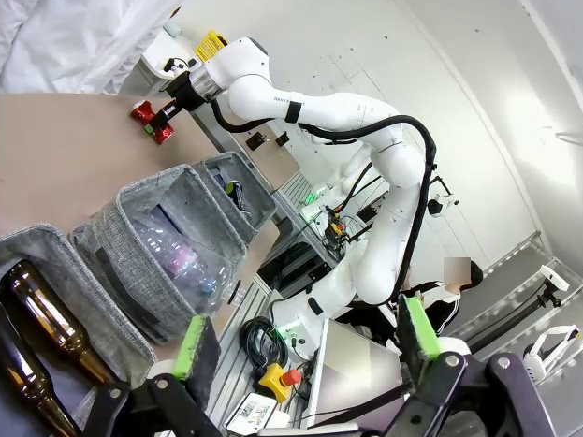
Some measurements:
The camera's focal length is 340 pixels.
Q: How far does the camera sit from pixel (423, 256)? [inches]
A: About 129.6 in
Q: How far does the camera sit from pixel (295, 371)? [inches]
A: About 30.4 in
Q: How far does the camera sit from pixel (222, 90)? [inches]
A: About 29.1 in
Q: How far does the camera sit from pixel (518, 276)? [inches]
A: About 112.9 in
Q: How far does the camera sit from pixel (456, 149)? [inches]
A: About 116.2 in
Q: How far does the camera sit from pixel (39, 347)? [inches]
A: About 11.4 in
